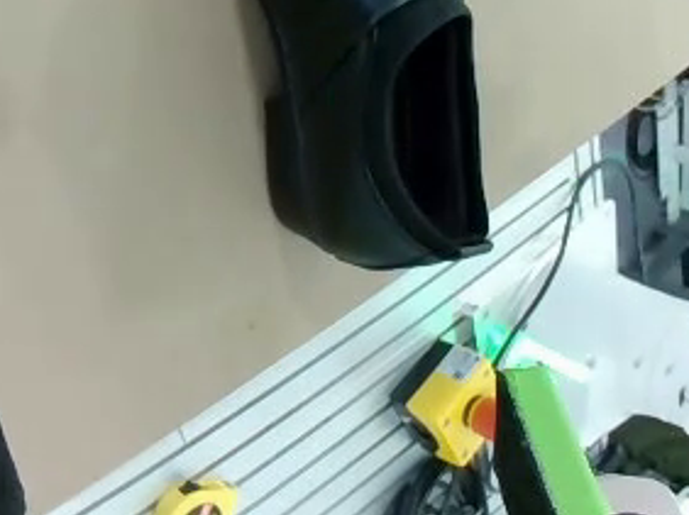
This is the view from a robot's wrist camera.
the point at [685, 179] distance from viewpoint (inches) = 113.8
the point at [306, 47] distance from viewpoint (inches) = 13.8
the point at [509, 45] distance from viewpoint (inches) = 20.9
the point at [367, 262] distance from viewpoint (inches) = 15.7
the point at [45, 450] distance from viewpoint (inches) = 14.9
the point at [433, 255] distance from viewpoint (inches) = 15.1
